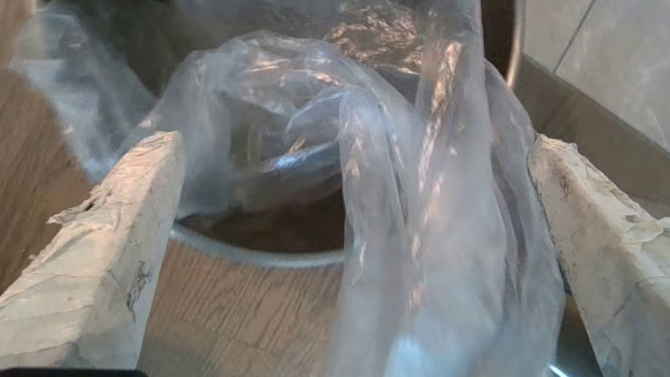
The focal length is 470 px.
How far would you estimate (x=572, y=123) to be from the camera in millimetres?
612

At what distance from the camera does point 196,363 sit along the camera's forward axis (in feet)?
1.78

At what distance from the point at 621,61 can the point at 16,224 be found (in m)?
0.75

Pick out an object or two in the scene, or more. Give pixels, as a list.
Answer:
- bin (260, 252)
- trash bag (426, 217)

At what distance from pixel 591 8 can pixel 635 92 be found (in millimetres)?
134

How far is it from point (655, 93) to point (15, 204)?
0.80 meters

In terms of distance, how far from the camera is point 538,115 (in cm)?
59.3

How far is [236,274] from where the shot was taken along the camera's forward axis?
0.53m

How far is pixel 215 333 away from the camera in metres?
0.54

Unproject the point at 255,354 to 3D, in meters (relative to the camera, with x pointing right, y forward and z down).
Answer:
(-0.096, 0.559, 0.199)

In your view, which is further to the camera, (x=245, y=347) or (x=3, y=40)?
(x=245, y=347)

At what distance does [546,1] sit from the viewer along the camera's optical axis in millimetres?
566

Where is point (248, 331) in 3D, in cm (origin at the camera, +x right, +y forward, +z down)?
(-10.3, 54.9, 16.9)

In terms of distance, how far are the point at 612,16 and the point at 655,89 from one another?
125mm

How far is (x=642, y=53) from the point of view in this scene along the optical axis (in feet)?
2.04

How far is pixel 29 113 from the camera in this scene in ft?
1.45
